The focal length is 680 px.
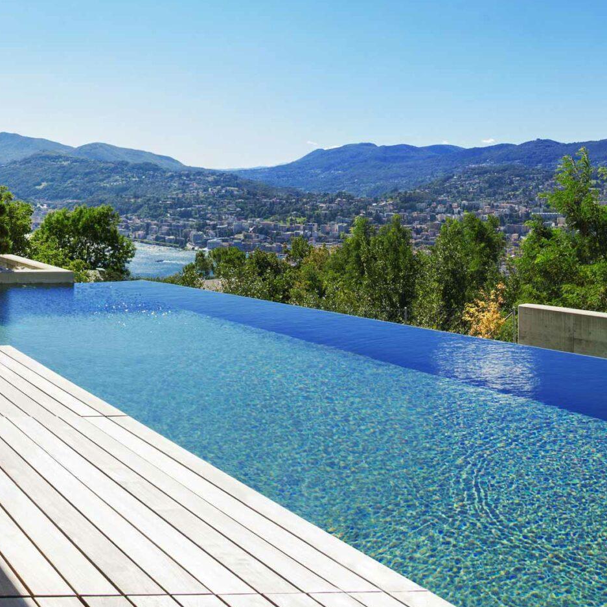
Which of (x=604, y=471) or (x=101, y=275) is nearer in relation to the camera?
(x=604, y=471)

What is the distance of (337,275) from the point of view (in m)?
36.6

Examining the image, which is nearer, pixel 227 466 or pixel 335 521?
pixel 335 521

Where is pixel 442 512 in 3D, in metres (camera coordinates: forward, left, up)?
(3.50, -0.72, -1.08)

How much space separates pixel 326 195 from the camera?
247 feet

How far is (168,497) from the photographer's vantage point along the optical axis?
253 centimetres

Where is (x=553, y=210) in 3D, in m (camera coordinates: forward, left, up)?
(21.92, -8.10, 3.02)

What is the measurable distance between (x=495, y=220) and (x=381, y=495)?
36.3 meters

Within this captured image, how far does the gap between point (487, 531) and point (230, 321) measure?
631cm

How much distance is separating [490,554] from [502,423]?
6.59 ft

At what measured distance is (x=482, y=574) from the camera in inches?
114

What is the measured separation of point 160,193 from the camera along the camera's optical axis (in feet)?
240

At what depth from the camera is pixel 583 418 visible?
5102mm

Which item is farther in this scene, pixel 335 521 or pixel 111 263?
pixel 111 263

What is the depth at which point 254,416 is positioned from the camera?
5.07m

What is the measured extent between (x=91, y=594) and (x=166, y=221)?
59.1 m

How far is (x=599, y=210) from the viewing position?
66.2 feet

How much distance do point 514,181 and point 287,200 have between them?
2209 centimetres

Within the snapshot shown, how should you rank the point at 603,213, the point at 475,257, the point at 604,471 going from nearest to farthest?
the point at 604,471
the point at 603,213
the point at 475,257

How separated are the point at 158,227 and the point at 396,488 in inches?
2163

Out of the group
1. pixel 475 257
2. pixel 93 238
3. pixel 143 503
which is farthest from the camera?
pixel 475 257

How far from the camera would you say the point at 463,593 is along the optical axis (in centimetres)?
278

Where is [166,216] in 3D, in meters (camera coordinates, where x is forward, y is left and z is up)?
(60.94, 12.29, 7.86)
